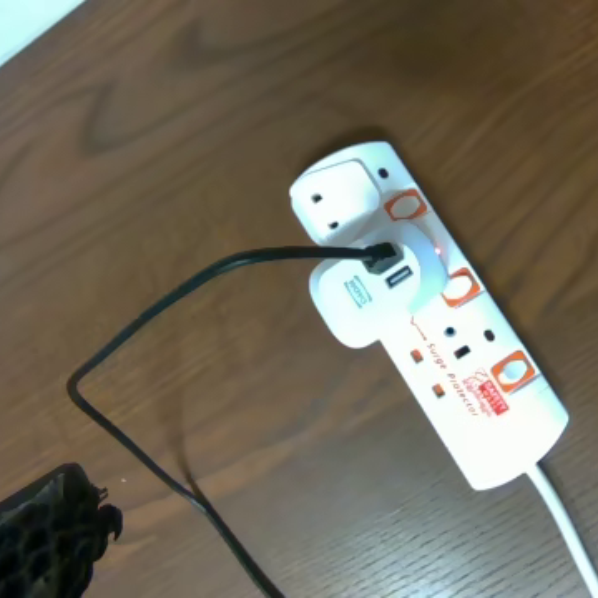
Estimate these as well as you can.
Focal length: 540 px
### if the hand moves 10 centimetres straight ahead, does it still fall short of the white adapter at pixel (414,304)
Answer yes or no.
Yes.

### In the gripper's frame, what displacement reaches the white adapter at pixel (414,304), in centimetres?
3.3 centimetres to the right, 4.5 centimetres down, 17.3 centimetres forward.

